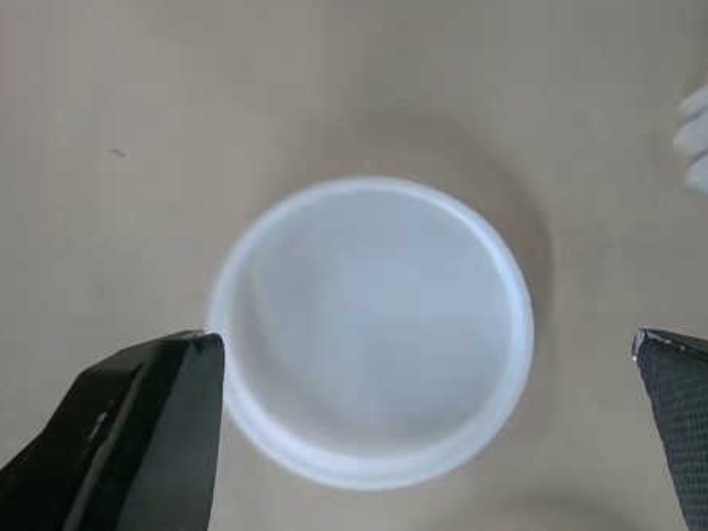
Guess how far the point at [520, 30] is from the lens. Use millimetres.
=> around 117 mm
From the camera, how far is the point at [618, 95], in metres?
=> around 0.117 m
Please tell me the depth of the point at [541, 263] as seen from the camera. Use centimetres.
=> around 12.4 cm
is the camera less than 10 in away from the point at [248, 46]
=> yes
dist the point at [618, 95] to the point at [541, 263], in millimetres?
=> around 35 mm
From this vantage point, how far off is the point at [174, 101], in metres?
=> around 0.125 m
